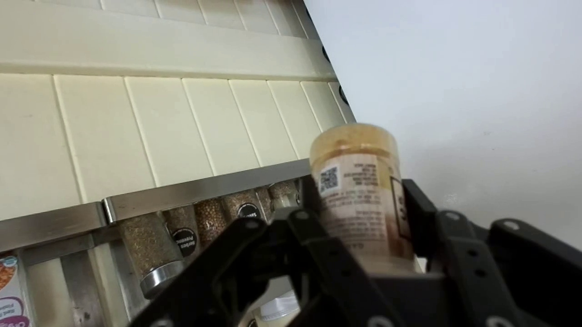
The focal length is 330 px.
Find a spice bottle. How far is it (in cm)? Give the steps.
Position in the image: (354, 164)
Edges: (323, 207), (403, 194)
Size in the image = √((403 − 323)² + (207 − 194)²) = 81 px
Real size ≈ 3.6 cm
Distance = focal length × real size ÷ size in the image = 330 × 3.6 ÷ 81 = 14.7 cm
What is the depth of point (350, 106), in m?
0.724
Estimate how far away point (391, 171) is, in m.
0.148
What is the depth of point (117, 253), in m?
0.382
